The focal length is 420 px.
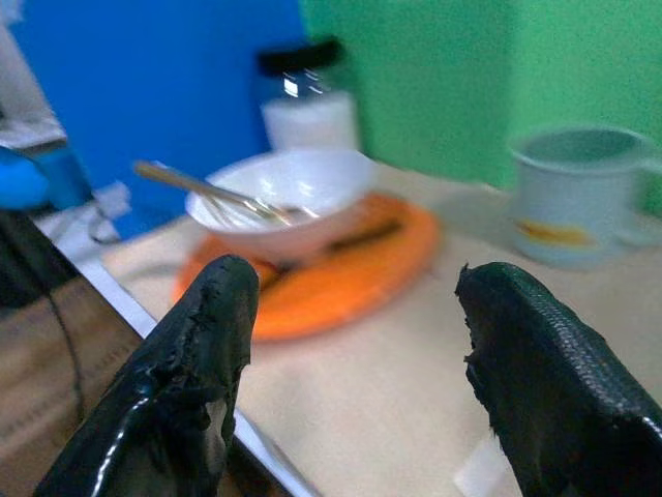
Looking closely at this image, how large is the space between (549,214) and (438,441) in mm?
158

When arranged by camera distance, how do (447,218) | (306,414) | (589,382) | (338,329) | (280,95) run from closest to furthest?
(589,382)
(306,414)
(338,329)
(447,218)
(280,95)

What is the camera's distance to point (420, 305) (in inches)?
10.67

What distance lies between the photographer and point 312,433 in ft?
0.685

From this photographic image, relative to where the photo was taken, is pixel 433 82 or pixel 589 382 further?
pixel 433 82

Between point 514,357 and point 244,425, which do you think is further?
point 244,425

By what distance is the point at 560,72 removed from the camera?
30.9 cm

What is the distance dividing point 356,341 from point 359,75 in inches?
12.32

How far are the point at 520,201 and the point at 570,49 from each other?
0.122 metres

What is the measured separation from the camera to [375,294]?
271 millimetres

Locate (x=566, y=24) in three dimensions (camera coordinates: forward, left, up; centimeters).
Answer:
(29.2, -16.5, 15.6)

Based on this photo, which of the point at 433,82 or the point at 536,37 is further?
the point at 433,82

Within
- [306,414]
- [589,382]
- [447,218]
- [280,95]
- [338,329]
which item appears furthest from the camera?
[280,95]

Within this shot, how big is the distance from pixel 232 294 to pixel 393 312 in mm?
199

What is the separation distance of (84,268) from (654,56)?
0.505 metres

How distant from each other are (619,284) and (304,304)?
0.654ft

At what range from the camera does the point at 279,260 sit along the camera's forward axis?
1.025 feet

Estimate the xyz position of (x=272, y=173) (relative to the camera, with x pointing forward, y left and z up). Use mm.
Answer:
(392, 56, 68)

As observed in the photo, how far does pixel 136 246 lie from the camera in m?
0.424

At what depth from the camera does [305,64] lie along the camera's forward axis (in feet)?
1.390

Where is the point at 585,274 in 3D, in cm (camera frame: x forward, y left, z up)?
(27.0, -16.5, -1.9)

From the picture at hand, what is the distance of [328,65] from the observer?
0.441 m

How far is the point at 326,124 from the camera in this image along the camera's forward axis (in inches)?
17.62
